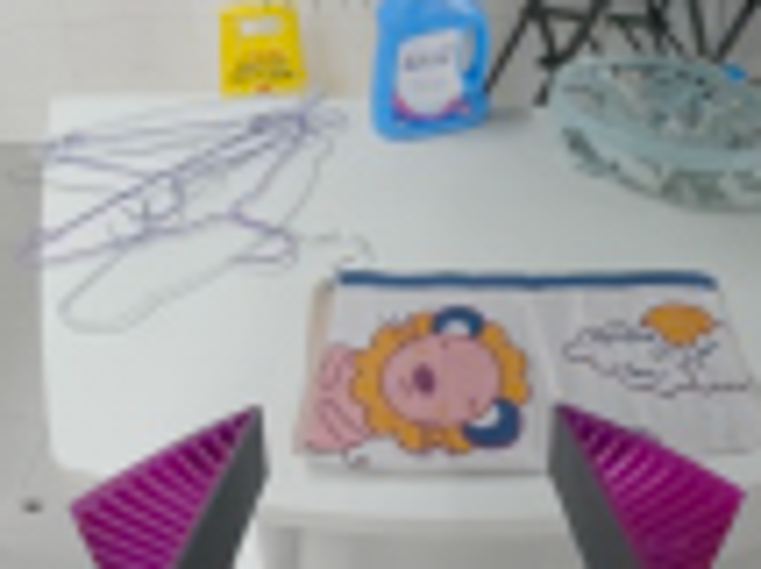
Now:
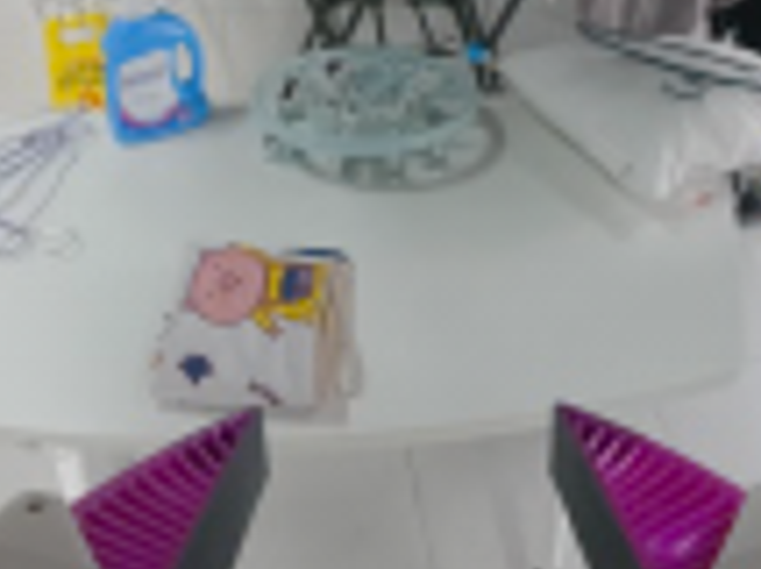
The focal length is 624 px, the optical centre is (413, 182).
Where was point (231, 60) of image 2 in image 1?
hidden
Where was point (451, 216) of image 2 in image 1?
out of view
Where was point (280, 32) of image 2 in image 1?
hidden
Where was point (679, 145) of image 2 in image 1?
out of view
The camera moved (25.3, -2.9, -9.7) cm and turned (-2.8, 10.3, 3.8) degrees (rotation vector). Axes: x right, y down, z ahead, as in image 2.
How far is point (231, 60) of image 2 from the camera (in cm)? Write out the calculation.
In image 1: hidden, so can't triangulate
Estimated depth ≈ 202.1 cm
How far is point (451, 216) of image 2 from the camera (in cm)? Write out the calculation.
In image 1: out of view, so can't triangulate
Estimated depth ≈ 75.6 cm
